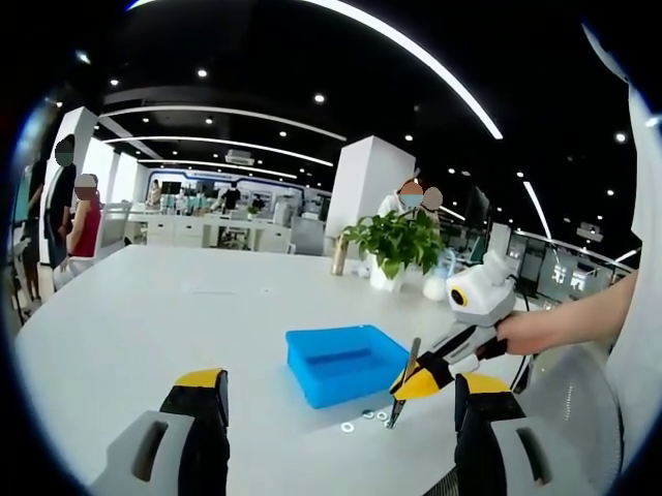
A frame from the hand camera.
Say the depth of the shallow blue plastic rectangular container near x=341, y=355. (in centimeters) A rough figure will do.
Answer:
Estimated at 36 cm.
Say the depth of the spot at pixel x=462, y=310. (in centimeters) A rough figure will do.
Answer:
Estimated at 24 cm.
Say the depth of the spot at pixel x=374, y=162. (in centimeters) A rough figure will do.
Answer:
Estimated at 287 cm.
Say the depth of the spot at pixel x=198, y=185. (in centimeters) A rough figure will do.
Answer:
Estimated at 385 cm.
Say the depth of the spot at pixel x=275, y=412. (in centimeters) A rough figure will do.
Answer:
Estimated at 21 cm.
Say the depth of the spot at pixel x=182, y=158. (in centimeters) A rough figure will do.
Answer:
Estimated at 371 cm.
